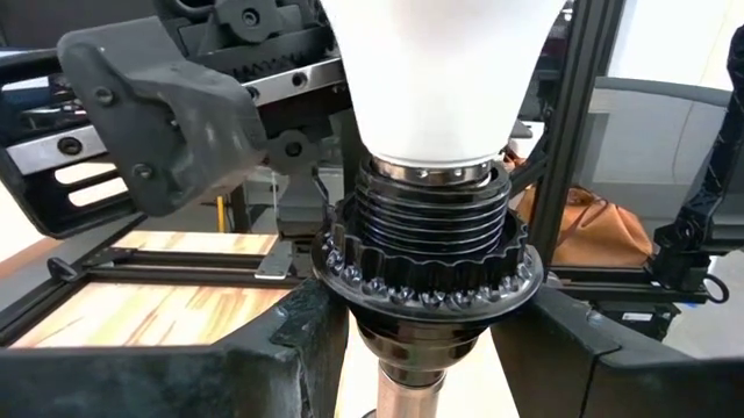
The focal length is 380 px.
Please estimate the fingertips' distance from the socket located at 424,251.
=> My estimate: 0.034 m.
